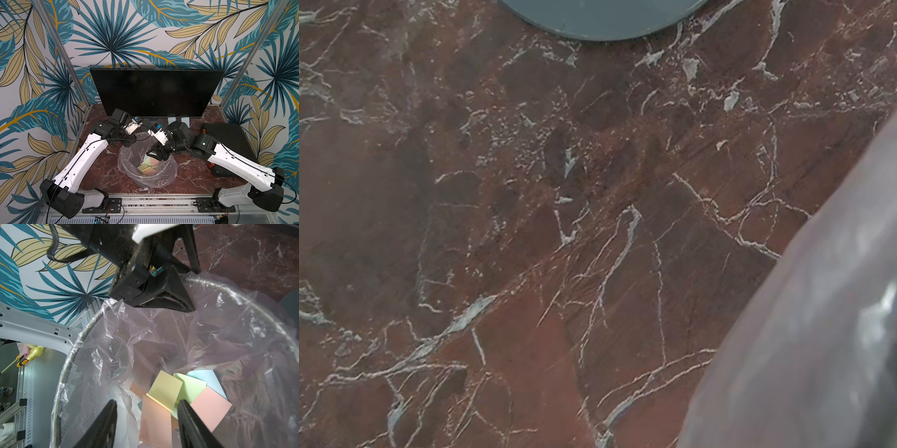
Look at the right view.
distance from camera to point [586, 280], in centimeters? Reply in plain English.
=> From where the picture was taken, point [586, 280] is about 33.8 cm away.
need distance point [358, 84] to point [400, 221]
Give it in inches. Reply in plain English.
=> The distance from point [358, 84] to point [400, 221] is 3.5 in.
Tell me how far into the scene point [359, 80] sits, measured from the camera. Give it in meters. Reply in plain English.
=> The estimated depth of point [359, 80] from the camera is 0.377 m.
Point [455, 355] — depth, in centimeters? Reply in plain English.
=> The distance between the lens and point [455, 355] is 35.9 cm.
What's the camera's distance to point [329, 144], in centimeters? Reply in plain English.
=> From where the picture was taken, point [329, 144] is about 38.2 cm away.
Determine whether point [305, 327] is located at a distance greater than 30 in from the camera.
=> No
